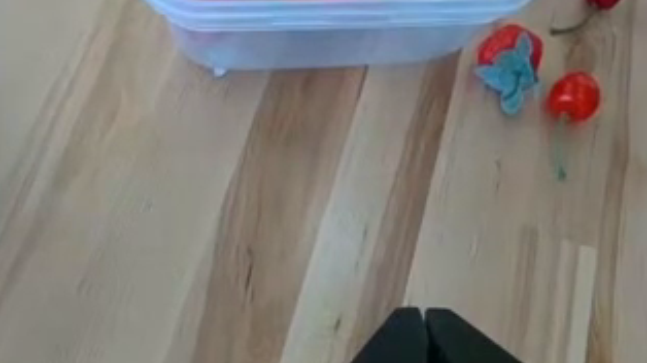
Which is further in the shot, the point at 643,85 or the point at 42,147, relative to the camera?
the point at 643,85

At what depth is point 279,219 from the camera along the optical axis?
0.956ft

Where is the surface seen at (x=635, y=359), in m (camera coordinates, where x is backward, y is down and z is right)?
(-0.289, 0.081, 0.143)

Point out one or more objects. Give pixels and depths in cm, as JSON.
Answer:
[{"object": "tupperware", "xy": [328, 36], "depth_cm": 28.9}]

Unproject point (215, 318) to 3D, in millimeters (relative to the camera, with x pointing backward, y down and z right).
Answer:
(-270, 55, -43)

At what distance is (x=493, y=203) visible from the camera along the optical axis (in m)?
0.311

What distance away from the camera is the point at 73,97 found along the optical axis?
30.0cm

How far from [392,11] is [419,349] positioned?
0.201 m

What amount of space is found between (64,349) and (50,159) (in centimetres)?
8.0

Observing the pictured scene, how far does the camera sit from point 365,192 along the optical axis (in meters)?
0.303

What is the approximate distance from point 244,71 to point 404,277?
0.399ft

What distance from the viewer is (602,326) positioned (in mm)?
293

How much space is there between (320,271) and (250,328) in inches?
1.51

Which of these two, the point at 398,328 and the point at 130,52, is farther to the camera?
the point at 130,52

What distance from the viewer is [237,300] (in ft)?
0.901

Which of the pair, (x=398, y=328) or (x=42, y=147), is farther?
(x=42, y=147)

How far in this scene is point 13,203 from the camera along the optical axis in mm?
277

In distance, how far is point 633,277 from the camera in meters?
0.306
